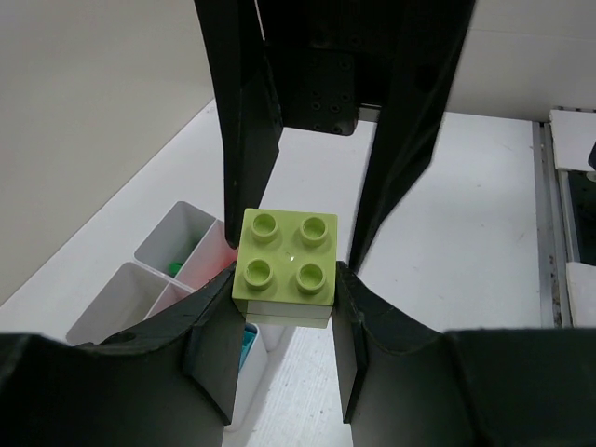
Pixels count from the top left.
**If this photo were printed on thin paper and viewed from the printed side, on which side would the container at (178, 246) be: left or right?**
left

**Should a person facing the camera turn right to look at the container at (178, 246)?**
yes

